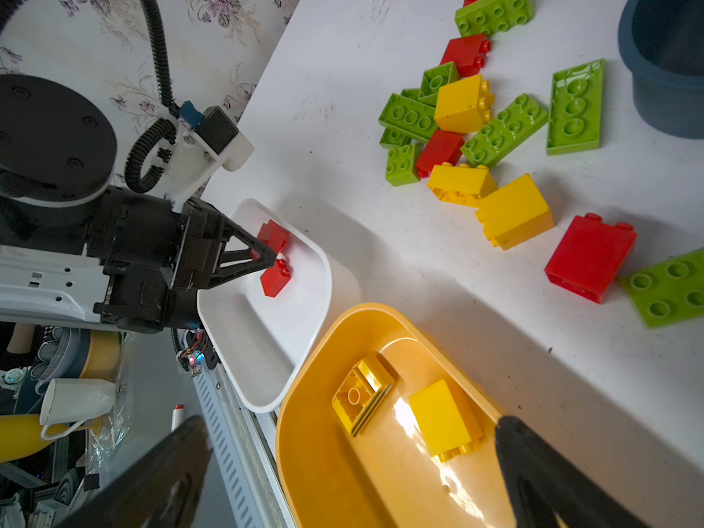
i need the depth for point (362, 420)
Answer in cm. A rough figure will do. 26 centimetres
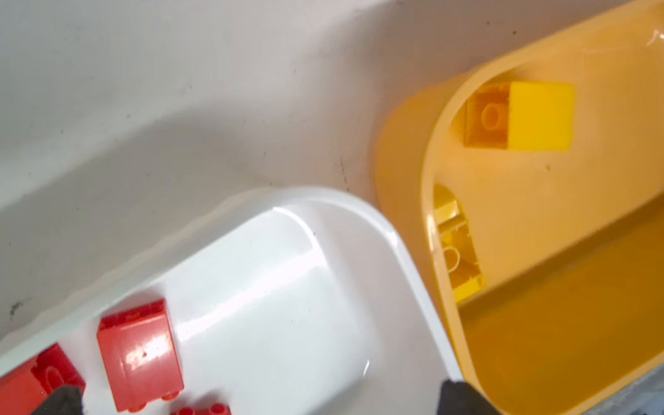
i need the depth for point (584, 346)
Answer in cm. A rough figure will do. 26 centimetres
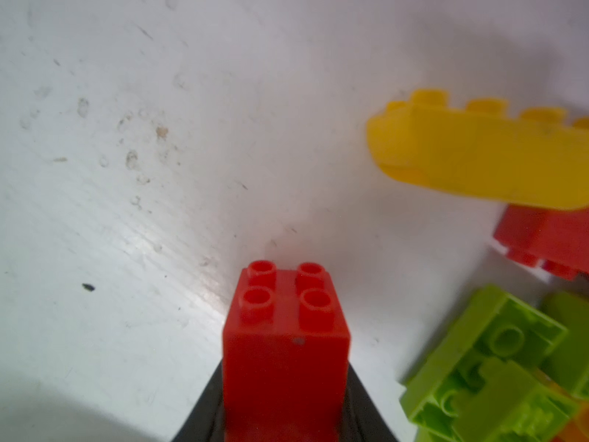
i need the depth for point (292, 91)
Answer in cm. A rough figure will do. 9 centimetres
